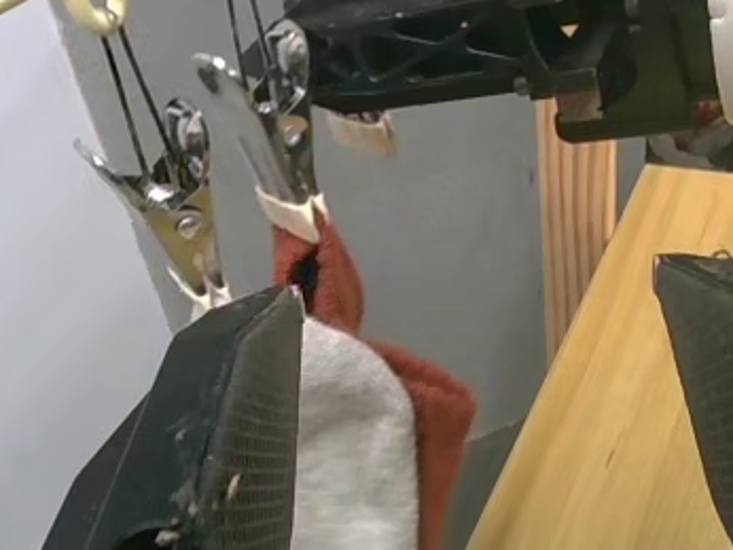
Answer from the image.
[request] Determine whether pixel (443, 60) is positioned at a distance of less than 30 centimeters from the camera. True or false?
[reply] true
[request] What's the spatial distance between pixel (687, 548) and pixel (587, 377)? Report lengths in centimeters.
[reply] 9.7 centimeters
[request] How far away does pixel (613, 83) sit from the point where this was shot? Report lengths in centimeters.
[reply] 16.2 centimeters
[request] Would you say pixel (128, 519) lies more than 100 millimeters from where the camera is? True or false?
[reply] false
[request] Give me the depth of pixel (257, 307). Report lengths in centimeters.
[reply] 9.3 centimeters
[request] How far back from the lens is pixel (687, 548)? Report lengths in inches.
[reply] 12.0 inches
